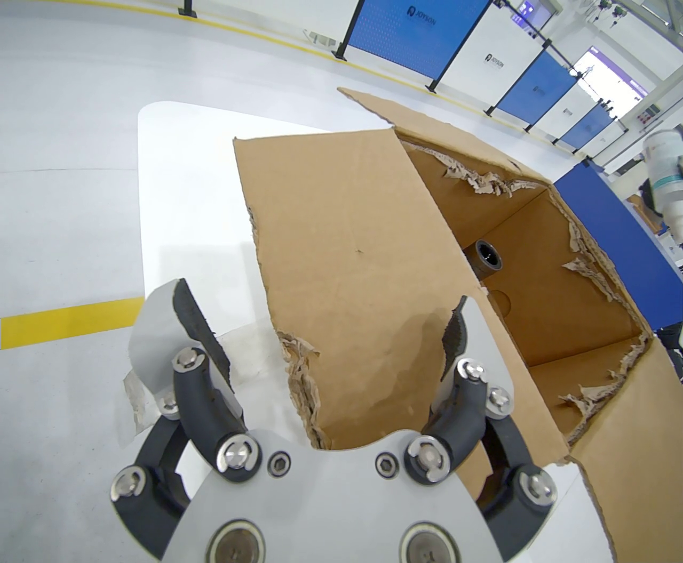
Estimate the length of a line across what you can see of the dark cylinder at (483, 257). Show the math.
Actual span: about 4.7 cm
Opposite edges: (474, 242), (492, 273)
Apparent span = sqrt((492 - 474)^2 + (273 - 242)^2) = 36 px
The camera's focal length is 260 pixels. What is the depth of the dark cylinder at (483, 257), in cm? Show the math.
Distance = focal length * actual span / apparent span = 260 * 4.7 / 36 = 33.9 cm
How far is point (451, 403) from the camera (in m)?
0.07
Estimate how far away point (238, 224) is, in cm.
29.2
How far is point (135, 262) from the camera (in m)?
0.88
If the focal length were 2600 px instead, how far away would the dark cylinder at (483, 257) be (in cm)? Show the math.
Distance = focal length * actual span / apparent span = 2600 * 4.7 / 36 = 339.4 cm
